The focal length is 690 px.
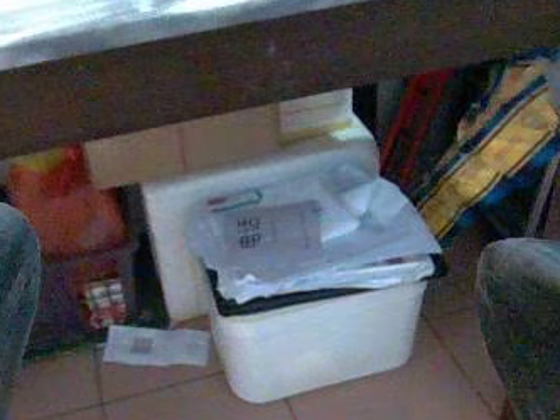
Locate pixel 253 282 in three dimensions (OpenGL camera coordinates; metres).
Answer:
(-0.035, -0.094, -0.888)

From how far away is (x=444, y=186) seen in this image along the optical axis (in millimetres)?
1076

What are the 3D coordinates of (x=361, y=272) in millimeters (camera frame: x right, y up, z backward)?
(105, -82, -912)

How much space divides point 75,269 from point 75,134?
641 mm

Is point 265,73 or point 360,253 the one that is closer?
point 265,73

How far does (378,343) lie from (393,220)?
0.19 m

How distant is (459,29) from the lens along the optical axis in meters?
0.53

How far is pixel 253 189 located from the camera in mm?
1046

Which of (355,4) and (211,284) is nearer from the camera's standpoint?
(355,4)

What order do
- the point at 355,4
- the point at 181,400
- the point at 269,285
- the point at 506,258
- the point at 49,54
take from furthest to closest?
the point at 181,400 → the point at 269,285 → the point at 355,4 → the point at 49,54 → the point at 506,258

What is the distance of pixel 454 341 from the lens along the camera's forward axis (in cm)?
114.2

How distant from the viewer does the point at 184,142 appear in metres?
1.02

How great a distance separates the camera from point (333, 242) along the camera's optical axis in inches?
37.23

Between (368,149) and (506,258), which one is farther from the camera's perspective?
(368,149)

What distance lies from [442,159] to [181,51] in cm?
68.6

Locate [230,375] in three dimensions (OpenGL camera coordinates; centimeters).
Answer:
(-7.5, -24.7, -102.4)

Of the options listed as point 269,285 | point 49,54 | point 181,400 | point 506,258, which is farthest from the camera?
point 181,400

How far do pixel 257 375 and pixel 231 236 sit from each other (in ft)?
0.68

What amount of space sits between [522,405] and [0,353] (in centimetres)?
6.8

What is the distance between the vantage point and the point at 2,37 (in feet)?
1.36

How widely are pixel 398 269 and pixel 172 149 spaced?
1.216 ft

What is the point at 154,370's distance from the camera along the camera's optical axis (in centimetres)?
111.4

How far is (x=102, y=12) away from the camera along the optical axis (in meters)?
0.44
